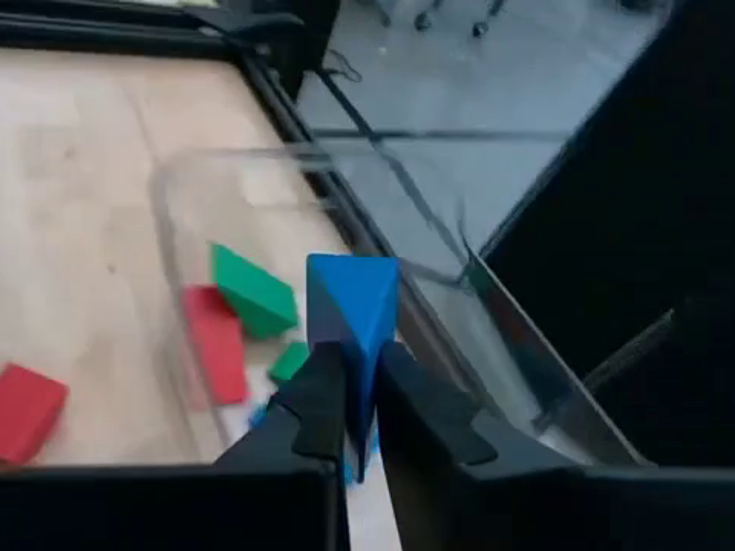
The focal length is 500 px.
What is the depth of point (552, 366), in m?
0.244
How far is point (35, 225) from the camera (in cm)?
30.7
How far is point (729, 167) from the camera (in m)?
0.963
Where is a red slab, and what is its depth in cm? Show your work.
Position in the image: (212, 319)
Endpoints: (204, 287), (235, 401)
Apparent size = √((235 - 204)² + (401 - 287)²) = 118 px
True size ≈ 6.4 cm
Distance from the camera = focal length · true size / apparent size = 500 · 6.4 / 118 = 27.1 cm
